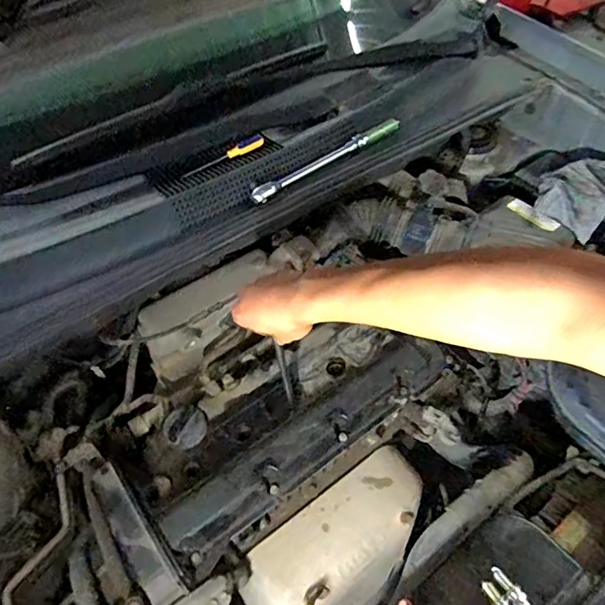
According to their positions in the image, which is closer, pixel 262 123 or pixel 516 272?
pixel 516 272

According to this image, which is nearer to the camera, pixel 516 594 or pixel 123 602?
pixel 516 594

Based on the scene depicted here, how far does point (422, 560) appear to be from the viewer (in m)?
0.601

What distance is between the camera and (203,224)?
0.713 metres

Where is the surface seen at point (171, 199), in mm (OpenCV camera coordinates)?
(-182, -142, 689)

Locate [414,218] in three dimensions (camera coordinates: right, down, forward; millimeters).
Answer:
(193, -145, 860)

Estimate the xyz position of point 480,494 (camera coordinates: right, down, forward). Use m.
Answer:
(0.230, 0.248, 0.643)

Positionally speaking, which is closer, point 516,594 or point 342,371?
point 516,594

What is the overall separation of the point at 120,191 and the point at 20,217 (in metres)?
0.135

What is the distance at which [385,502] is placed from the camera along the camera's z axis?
0.774 m

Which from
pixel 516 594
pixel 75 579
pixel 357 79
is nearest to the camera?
pixel 516 594

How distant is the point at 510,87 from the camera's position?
102.0 centimetres

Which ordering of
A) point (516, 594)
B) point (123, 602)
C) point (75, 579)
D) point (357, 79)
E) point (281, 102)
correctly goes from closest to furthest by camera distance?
point (516, 594)
point (123, 602)
point (75, 579)
point (281, 102)
point (357, 79)

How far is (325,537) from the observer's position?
740mm

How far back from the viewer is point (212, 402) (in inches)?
29.72

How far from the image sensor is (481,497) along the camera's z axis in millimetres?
640

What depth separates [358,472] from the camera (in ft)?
2.586

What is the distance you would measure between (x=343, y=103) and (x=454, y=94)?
27.7cm

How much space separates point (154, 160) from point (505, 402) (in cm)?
73.6

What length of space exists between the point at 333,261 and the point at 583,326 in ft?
1.973

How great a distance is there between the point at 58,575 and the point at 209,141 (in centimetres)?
68.7

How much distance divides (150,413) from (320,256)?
399 mm

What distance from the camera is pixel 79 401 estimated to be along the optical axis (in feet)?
2.906
